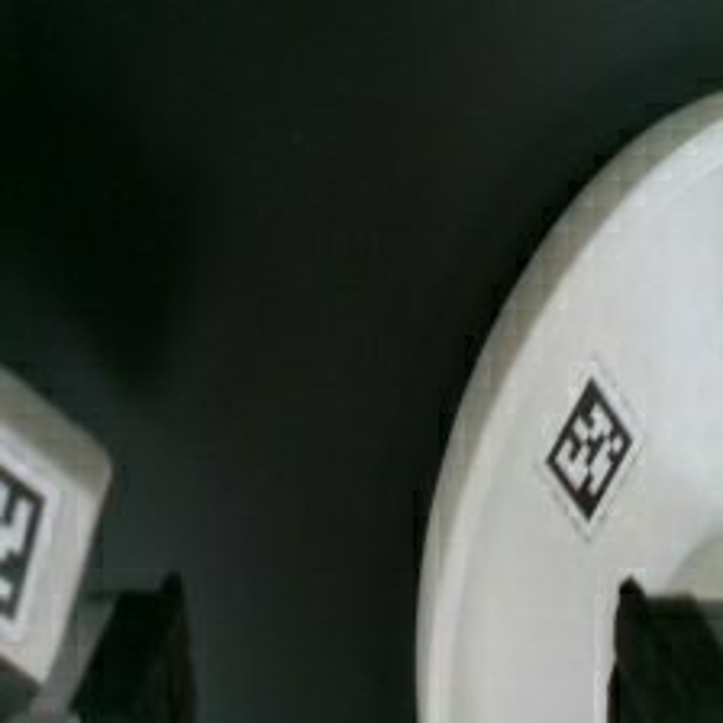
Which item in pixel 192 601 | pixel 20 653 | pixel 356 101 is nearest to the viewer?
pixel 20 653

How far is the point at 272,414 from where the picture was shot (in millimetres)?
153

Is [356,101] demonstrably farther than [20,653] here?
Yes

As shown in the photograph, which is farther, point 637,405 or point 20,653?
point 637,405

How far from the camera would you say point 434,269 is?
14.9cm

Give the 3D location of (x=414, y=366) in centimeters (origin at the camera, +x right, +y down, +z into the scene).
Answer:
(1.5, 0.2, 15.4)

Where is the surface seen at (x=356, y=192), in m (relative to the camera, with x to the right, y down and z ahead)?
(-0.003, -0.026, 0.144)

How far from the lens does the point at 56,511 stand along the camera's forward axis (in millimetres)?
110

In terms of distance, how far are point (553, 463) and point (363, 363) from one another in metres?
0.06

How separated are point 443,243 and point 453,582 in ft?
0.18

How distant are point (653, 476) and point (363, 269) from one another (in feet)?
0.32

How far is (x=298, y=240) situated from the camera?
0.14m

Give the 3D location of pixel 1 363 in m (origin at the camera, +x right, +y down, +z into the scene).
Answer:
(-0.103, 0.001, 0.143)

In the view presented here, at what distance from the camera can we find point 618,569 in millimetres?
166

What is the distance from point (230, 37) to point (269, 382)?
0.06 metres

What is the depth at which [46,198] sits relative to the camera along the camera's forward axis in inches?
5.39

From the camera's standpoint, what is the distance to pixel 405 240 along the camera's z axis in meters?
0.15

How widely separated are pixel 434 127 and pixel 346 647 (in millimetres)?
97

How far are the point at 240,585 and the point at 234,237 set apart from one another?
0.206ft

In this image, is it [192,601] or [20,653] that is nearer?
[20,653]

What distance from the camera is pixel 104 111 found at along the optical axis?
13.4 cm

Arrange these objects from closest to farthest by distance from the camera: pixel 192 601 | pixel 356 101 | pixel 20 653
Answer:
pixel 20 653 < pixel 356 101 < pixel 192 601

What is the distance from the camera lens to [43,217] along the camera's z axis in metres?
0.14
